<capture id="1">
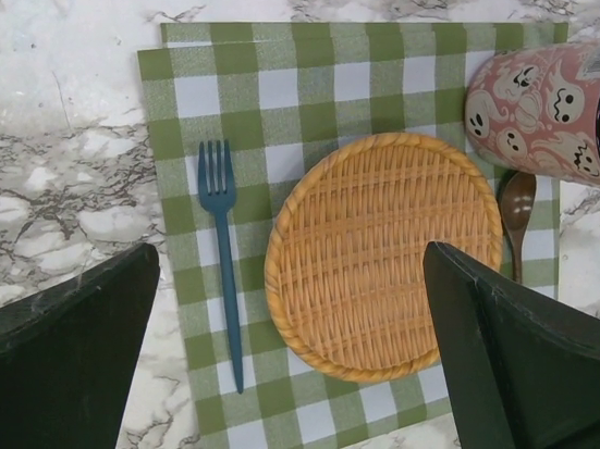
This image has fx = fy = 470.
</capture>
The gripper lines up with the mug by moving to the right.
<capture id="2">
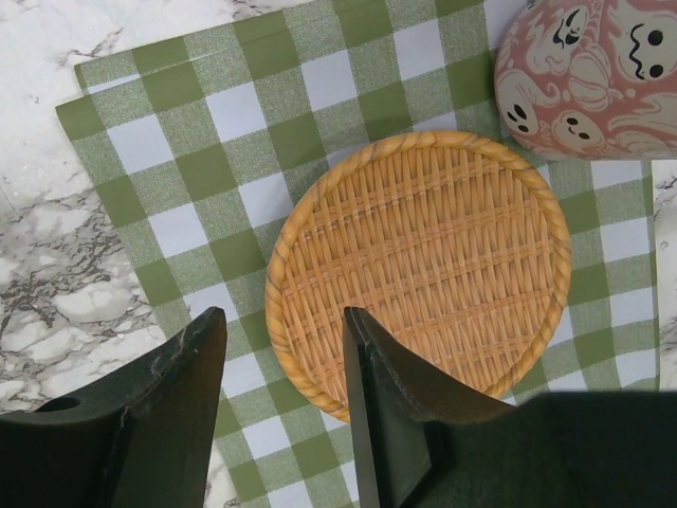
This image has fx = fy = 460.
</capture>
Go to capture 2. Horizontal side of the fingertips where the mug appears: right
